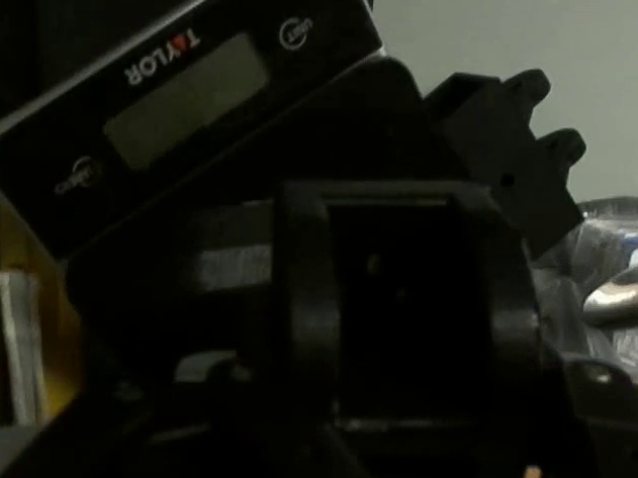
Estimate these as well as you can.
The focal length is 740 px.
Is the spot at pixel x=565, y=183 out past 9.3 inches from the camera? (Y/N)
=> Y.
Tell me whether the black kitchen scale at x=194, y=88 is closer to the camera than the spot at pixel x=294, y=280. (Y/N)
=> N.
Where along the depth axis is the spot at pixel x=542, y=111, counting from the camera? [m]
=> Around 0.342 meters.
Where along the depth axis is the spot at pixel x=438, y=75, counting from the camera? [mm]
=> It's about 324 millimeters away.
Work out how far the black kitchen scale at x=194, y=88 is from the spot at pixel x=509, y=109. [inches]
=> My estimate is 5.0 inches.
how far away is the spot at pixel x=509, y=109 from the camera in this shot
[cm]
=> The depth is 30.3 centimeters.
